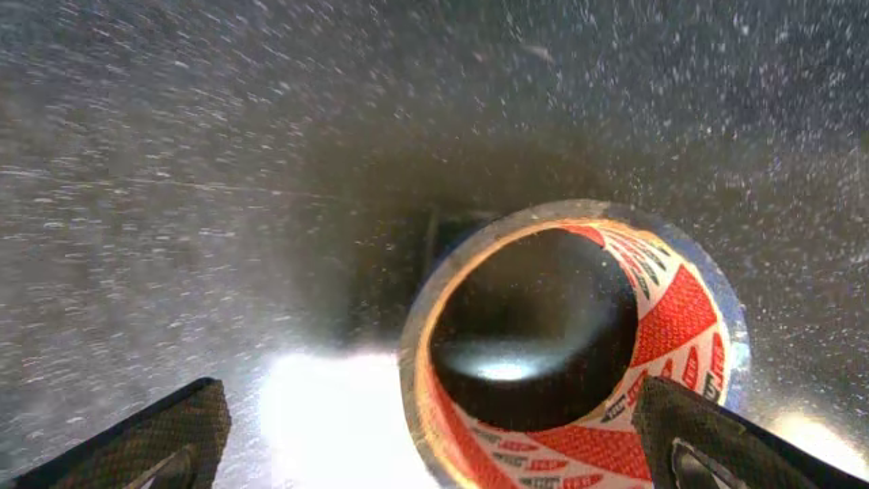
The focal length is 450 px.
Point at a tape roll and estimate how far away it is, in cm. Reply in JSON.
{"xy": [584, 454], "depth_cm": 13.6}
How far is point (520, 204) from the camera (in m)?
0.16
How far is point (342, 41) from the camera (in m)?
0.16
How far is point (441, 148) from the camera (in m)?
0.16
